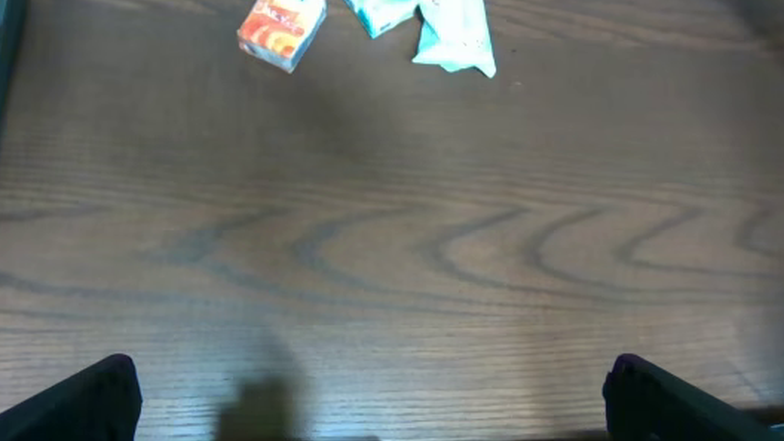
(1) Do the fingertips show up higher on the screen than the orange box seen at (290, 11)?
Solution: No.
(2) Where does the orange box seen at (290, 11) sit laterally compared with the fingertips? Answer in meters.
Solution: 0.067 meters left.
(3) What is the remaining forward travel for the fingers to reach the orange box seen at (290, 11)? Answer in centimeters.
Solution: About 38.5 centimeters.
